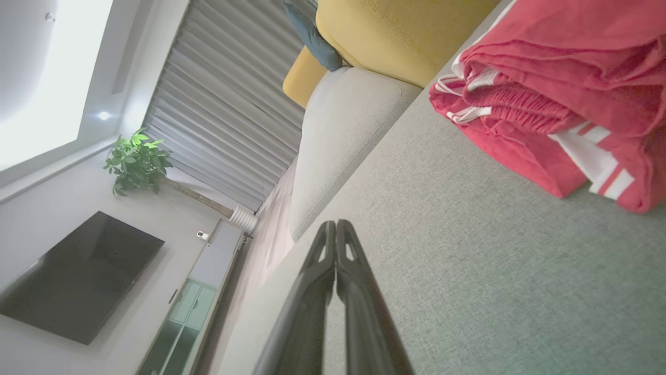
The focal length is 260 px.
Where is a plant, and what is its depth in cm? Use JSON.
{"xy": [136, 162], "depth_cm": 311.1}
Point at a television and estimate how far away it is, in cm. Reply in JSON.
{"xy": [78, 276], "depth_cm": 211.0}
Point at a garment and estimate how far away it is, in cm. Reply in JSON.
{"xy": [561, 94], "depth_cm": 13.0}
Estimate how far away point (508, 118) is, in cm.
17.1
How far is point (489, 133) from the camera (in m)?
0.211
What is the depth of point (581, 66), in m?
0.120
